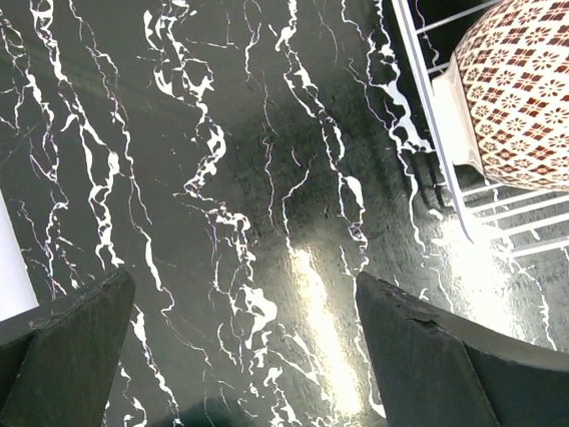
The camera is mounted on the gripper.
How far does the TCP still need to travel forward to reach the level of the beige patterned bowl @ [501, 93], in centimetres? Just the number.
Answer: 8.3
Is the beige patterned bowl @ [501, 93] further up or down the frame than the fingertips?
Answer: Up.
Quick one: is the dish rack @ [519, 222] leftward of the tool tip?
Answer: No.
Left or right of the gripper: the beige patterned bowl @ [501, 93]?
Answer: right
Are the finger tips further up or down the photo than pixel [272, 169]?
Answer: Down.
